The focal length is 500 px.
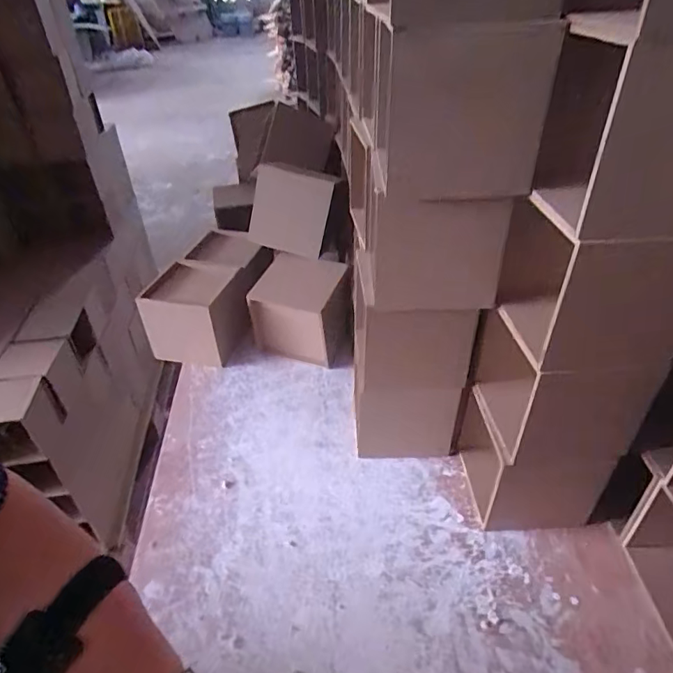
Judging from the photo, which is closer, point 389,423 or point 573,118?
point 573,118

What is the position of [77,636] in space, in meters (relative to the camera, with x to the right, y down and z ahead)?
(-0.144, 0.167, 0.280)

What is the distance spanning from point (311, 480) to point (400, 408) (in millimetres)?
132

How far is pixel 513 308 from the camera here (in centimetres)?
44.6

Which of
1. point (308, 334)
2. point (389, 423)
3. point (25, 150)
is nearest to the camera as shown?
point (389, 423)

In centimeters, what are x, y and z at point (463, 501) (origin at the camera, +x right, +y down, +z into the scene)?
(14.0, 18.1, 55.1)

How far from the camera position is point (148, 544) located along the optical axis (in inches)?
20.32

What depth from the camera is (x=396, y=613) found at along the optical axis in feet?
1.501

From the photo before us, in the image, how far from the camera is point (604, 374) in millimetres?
429

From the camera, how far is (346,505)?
21.66 inches

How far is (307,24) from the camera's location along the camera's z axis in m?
1.195

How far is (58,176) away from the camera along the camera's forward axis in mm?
1305

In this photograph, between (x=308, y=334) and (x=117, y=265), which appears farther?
(x=117, y=265)

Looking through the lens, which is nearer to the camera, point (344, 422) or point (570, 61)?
point (570, 61)

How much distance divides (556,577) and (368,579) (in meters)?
0.182

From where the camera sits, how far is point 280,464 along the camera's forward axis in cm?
59.7

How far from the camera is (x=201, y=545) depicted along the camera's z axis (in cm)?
51.4

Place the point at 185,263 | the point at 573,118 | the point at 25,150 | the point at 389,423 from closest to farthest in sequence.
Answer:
the point at 573,118 → the point at 389,423 → the point at 185,263 → the point at 25,150

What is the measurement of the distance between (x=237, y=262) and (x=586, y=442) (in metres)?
0.547

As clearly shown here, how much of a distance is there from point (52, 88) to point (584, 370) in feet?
4.590

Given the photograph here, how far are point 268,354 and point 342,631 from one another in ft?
1.358

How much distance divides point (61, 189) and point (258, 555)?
3.900ft

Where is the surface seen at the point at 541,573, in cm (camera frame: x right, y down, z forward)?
(20.0, 23.0, 48.8)
